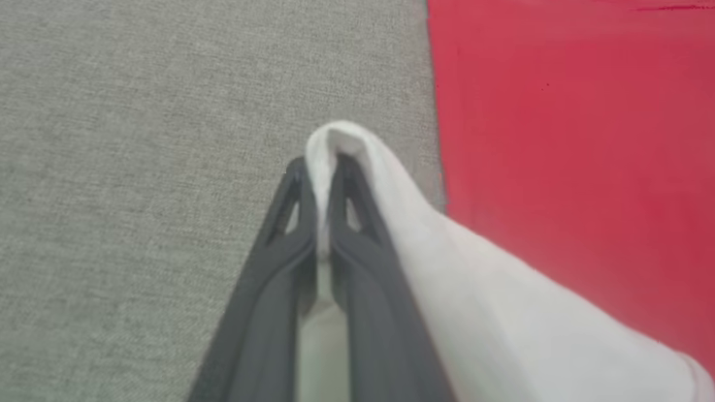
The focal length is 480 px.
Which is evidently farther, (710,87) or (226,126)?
(710,87)

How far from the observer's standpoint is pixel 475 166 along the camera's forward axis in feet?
0.661

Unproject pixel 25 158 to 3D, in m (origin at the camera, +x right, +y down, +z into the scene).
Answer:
(-0.119, -0.015, 0.164)

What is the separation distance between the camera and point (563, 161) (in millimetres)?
213

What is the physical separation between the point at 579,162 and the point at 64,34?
0.243 metres

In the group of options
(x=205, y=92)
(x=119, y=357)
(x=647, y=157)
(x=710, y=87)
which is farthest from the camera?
(x=710, y=87)

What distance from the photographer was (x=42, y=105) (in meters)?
0.178

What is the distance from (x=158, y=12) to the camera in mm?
228

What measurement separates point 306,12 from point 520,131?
0.132 meters

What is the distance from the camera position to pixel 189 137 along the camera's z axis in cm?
18.3

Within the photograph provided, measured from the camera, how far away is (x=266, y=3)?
0.822 ft

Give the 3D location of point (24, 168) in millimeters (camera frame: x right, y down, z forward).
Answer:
(-117, -11, 162)

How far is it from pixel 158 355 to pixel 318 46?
0.160 metres

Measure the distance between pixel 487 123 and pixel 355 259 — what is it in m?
0.160

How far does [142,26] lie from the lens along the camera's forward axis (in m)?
0.218

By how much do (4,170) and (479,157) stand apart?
0.596ft

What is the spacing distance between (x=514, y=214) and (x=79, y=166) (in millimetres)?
164

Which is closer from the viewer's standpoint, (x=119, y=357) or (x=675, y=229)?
(x=119, y=357)

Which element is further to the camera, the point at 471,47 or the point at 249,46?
the point at 471,47

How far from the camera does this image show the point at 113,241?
0.503 feet

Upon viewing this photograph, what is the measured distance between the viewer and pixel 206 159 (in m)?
0.178

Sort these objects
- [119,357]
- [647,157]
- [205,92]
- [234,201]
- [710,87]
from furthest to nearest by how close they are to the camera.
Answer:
[710,87], [647,157], [205,92], [234,201], [119,357]

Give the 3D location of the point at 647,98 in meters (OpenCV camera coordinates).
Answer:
(0.153, -0.054, 0.245)
